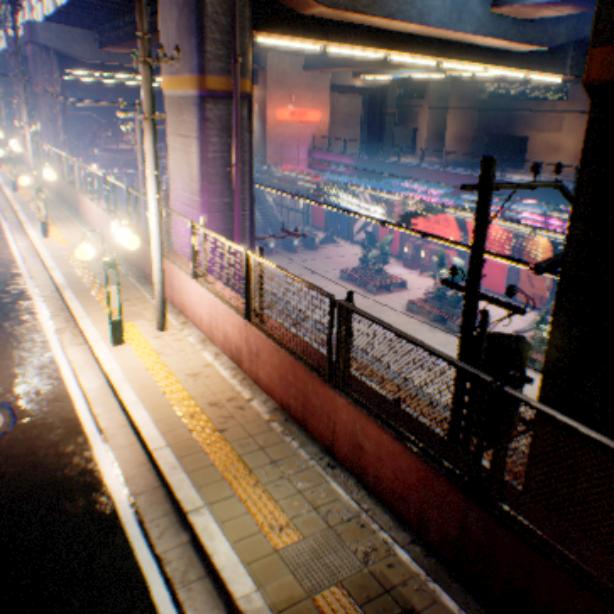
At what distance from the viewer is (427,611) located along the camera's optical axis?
5.04 meters

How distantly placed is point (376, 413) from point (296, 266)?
108 feet

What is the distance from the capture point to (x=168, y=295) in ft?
42.4

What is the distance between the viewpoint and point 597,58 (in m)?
4.91

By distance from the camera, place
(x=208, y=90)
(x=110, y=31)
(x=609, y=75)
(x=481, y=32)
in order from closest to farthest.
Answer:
1. (x=609, y=75)
2. (x=208, y=90)
3. (x=481, y=32)
4. (x=110, y=31)

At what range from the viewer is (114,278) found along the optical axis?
48.1ft

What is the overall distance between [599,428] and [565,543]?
158cm

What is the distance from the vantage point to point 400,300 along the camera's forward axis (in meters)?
32.3

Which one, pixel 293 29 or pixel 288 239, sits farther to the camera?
pixel 288 239

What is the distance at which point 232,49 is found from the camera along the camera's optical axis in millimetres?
13711

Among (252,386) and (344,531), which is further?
(252,386)

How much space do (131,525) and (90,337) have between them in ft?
17.6

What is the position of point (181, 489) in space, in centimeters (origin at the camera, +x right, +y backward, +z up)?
(-147, -669, -218)

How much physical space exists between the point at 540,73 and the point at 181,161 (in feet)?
48.8

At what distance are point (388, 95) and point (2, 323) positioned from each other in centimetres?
4953

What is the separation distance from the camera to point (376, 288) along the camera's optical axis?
33.8 meters

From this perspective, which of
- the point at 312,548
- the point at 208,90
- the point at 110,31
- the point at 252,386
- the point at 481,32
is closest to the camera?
the point at 312,548

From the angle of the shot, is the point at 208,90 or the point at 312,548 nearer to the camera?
the point at 312,548

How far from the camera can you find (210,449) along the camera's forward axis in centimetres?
747

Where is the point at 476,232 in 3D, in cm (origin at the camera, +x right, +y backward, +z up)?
(231, -716, 101)

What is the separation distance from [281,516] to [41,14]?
141 feet

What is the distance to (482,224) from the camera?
7085 mm

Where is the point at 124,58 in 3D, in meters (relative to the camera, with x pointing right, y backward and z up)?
(-13.35, -41.12, 18.46)
